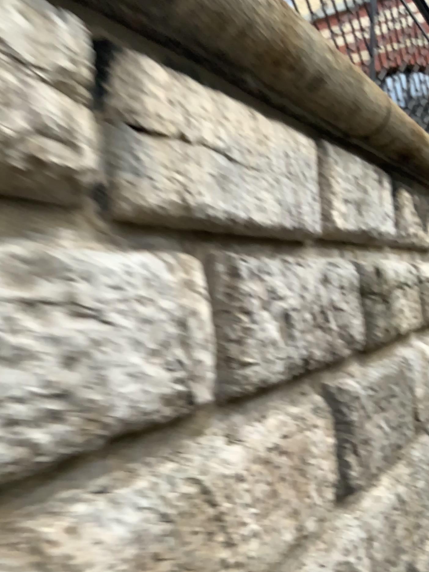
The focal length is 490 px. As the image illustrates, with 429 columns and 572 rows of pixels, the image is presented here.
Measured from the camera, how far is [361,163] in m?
2.05

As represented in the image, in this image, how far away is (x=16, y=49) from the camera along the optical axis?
0.72 m

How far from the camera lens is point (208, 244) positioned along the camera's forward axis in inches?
49.3

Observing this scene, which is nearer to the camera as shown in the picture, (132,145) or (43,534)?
(43,534)

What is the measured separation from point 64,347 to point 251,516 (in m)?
0.63

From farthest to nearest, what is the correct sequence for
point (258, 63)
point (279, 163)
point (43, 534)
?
point (279, 163)
point (258, 63)
point (43, 534)

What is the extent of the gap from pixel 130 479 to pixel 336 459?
2.86ft

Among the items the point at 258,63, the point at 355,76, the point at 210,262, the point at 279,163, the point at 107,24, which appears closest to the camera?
the point at 107,24

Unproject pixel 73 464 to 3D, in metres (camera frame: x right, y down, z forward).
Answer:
(-0.25, 0.31, 0.87)

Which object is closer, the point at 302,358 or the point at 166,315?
the point at 166,315

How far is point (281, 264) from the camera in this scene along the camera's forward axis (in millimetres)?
1422

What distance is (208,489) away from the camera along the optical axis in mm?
1027

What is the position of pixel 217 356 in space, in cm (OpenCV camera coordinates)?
(1, 16, 115)

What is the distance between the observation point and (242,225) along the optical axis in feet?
4.15

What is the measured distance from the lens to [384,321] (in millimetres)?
2109

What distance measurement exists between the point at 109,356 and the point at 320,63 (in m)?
1.05

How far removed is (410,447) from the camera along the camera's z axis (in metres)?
2.06

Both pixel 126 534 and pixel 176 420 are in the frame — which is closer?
pixel 126 534

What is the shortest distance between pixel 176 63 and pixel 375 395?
145 cm

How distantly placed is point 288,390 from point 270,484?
1.13 ft

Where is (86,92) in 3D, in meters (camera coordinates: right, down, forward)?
(-0.22, -0.33, 0.84)

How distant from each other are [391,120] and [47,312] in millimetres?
1739

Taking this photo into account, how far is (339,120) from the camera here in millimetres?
1787
